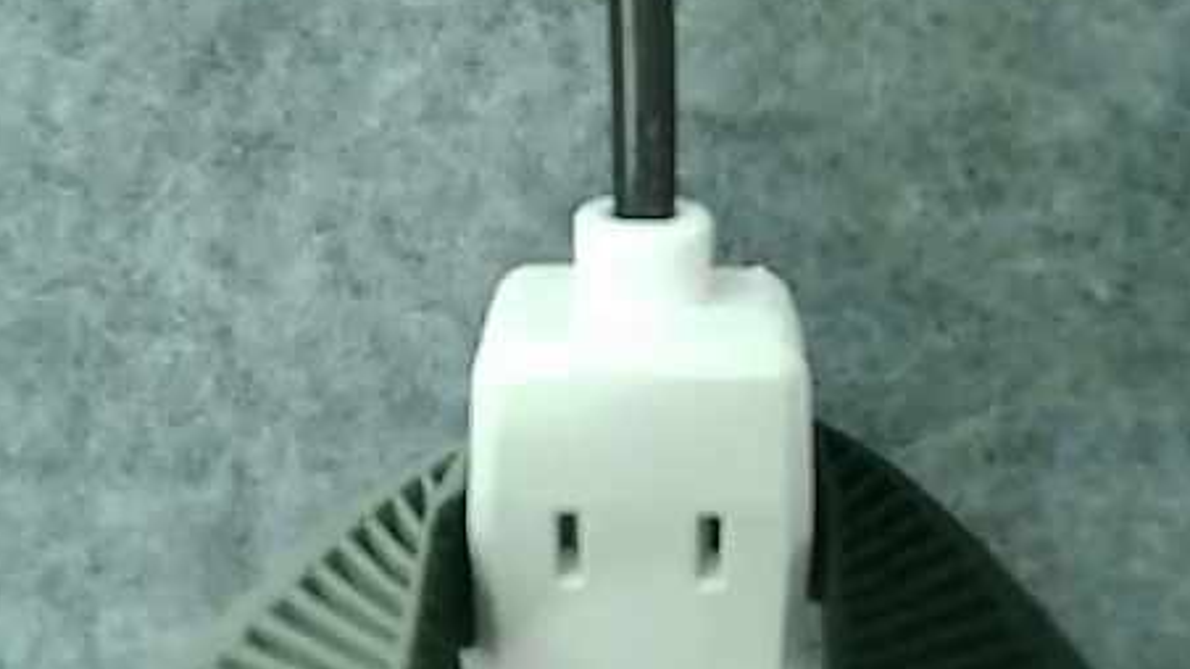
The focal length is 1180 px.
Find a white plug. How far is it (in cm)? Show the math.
Location: (638, 488)
Opposite edges: (469, 501), (812, 501)
Size in pixels = 812 - 469 = 343 px
Real size ≈ 3.0 cm
Distance from the camera = focal length · real size / size in pixels = 1180 · 3.0 / 343 = 10.3 cm
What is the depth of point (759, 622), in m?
0.105
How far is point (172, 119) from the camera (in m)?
0.133
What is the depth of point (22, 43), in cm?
13.2
